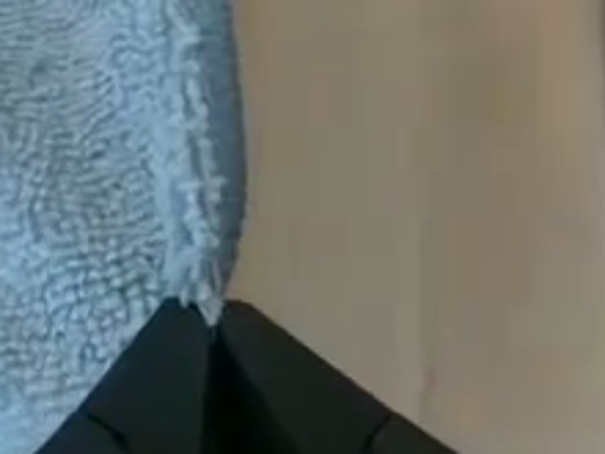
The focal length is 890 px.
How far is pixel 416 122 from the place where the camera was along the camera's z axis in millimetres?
210

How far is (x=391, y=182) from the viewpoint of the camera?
0.207 meters

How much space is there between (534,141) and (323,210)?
55 mm

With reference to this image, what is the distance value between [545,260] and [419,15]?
0.064 metres

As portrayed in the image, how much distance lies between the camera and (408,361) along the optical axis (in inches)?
8.12

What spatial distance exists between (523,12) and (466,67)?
2.1 centimetres

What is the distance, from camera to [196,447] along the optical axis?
0.228 feet

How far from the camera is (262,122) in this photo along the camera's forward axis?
0.197 meters

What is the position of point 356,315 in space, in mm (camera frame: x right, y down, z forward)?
(11, 19, 203)

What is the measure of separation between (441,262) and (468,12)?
2.31 inches

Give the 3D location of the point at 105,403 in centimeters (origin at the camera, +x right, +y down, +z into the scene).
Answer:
(-1.7, 1.5, 7.5)

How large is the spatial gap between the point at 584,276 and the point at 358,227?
0.185 feet

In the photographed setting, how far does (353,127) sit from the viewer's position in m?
0.204

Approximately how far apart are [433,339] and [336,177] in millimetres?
42

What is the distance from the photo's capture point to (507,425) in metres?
0.214

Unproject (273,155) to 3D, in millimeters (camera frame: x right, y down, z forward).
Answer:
(-7, -16, 198)

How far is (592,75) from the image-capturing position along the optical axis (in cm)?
22.5

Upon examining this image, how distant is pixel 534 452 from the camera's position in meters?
0.216
